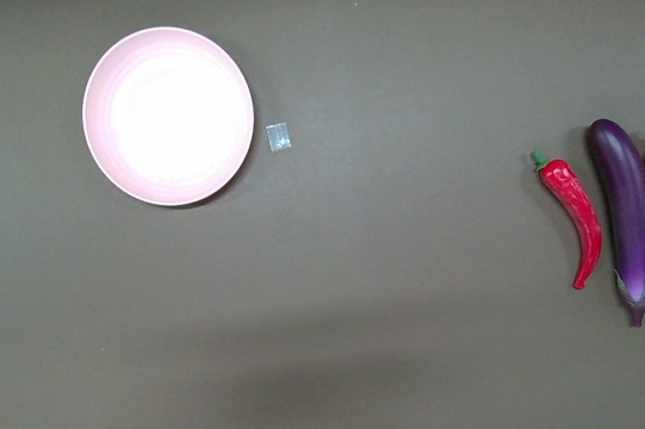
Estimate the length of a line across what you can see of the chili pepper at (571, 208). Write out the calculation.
Actual size ≈ 14.4 cm
Opposite edges: (555, 158), (592, 271)
Size in pixels = √((592 − 555)² + (271 − 158)²) = 119 px
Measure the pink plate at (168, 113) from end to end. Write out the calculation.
Actual size ≈ 19.8 cm
Opposite edges: (105, 53), (230, 178)
Size in pixels = √((230 − 105)² + (178 − 53)²) = 177 px
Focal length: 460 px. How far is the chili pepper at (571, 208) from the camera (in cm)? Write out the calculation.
Depth = focal length × actual size / size in pixels = 460 × 14.4 / 119 = 55.7 cm
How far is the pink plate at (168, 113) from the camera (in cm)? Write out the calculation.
Depth = focal length × actual size / size in pixels = 460 × 19.8 / 177 = 51.5 cm
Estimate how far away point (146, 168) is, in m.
0.55
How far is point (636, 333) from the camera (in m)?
0.57
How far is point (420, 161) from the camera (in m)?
0.55
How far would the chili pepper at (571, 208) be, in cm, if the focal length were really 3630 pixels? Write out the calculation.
Depth = focal length × actual size / size in pixels = 3630 × 14.4 / 119 = 439.3 cm
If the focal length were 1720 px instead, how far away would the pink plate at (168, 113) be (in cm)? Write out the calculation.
Depth = focal length × actual size / size in pixels = 1720 × 19.8 / 177 = 192.4 cm
